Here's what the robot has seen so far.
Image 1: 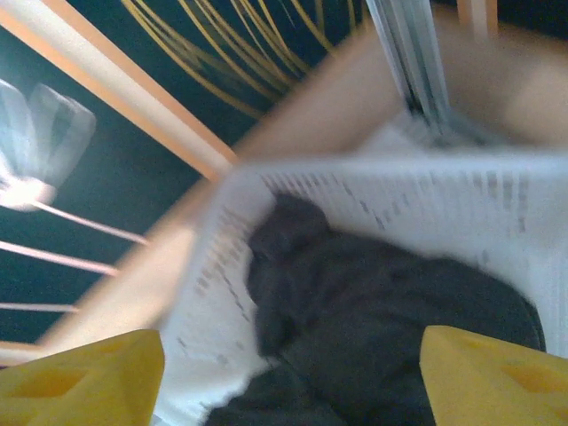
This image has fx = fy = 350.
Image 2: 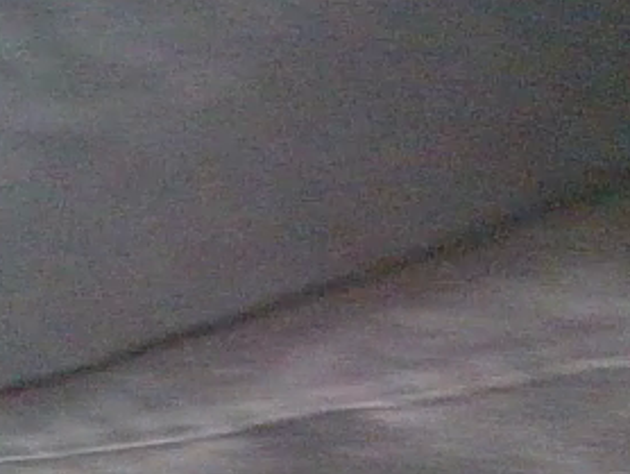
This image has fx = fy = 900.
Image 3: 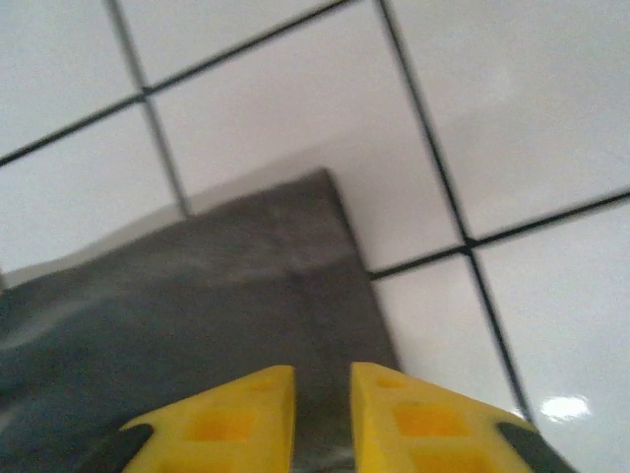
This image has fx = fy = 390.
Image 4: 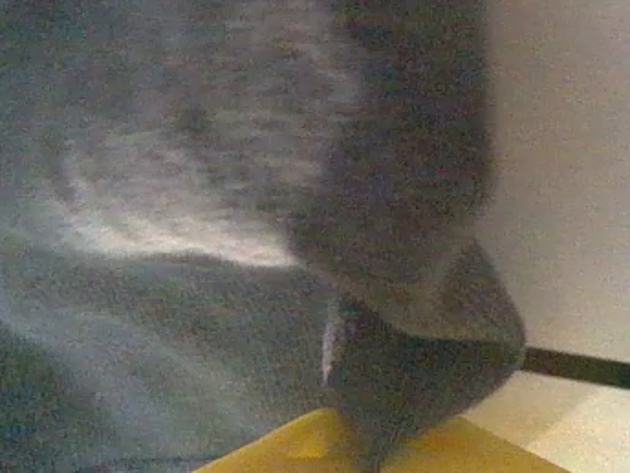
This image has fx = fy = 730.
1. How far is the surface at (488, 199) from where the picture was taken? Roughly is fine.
83 mm
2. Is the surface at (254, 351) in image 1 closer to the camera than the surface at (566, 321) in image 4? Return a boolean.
False
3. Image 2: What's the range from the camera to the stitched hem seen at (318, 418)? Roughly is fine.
164 mm
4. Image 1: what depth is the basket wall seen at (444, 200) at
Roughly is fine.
324 mm
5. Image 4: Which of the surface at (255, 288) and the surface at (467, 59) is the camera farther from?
The surface at (255, 288)
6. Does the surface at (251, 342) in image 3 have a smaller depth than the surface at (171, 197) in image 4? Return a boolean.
False
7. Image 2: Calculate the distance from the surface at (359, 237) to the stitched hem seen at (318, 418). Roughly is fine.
36 mm
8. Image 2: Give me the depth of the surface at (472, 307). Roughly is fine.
144 mm
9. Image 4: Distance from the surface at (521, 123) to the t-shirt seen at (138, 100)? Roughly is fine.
47 mm
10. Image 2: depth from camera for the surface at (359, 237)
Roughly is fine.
154 mm
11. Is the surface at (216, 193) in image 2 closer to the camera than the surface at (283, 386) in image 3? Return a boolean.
False
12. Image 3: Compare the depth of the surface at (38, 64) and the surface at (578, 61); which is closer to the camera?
The surface at (578, 61)
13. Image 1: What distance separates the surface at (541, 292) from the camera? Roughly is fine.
295 mm
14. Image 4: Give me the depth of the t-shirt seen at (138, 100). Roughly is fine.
90 mm
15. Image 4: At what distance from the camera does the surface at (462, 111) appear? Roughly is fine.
78 mm
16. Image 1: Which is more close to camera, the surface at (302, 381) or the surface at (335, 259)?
The surface at (302, 381)
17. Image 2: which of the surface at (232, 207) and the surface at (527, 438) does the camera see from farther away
The surface at (232, 207)
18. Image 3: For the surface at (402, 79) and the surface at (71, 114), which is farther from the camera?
The surface at (71, 114)
